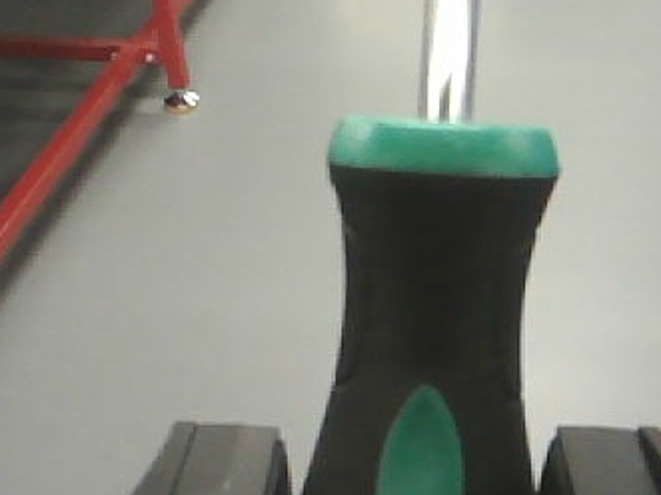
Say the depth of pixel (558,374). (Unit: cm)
158.0 centimeters
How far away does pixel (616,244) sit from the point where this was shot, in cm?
183.9 centimeters
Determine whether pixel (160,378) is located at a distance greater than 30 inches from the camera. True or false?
True
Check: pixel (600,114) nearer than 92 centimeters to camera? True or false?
False
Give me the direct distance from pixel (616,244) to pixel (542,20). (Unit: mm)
994 millimeters
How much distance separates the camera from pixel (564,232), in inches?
73.9 inches
